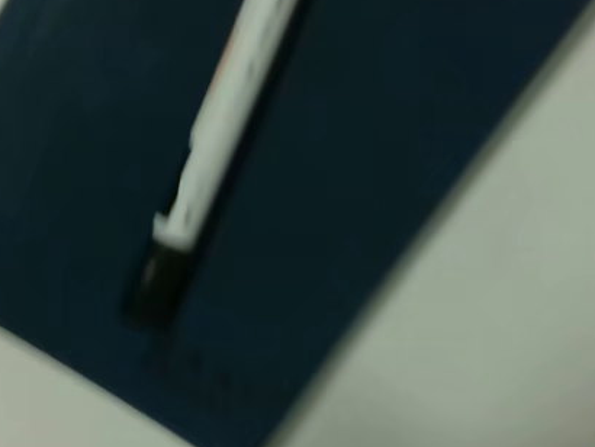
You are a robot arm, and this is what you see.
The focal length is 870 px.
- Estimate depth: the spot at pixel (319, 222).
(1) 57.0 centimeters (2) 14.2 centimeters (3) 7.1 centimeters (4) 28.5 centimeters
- (4)
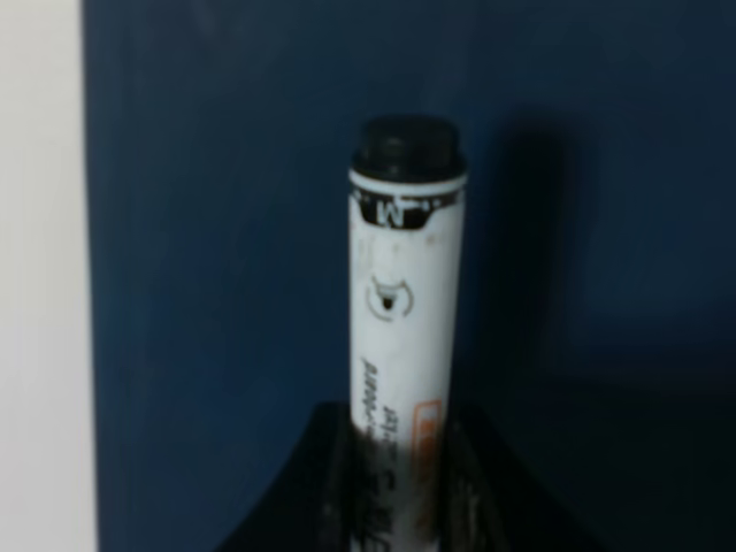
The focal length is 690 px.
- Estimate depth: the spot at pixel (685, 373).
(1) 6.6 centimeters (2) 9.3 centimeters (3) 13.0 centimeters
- (3)
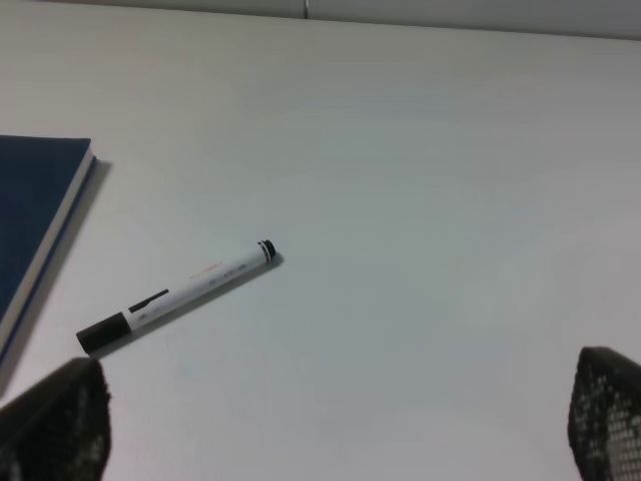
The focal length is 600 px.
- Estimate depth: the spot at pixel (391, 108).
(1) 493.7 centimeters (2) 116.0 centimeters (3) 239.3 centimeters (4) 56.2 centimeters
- (4)
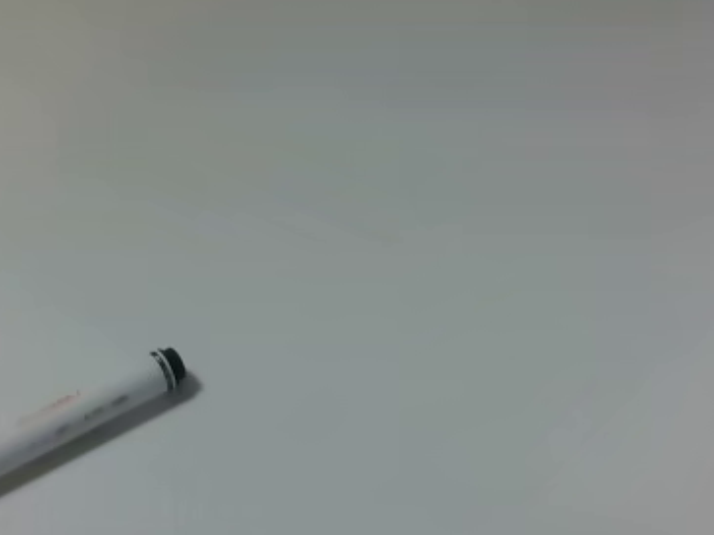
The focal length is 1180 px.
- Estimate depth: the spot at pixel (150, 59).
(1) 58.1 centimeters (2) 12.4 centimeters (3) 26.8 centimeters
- (1)
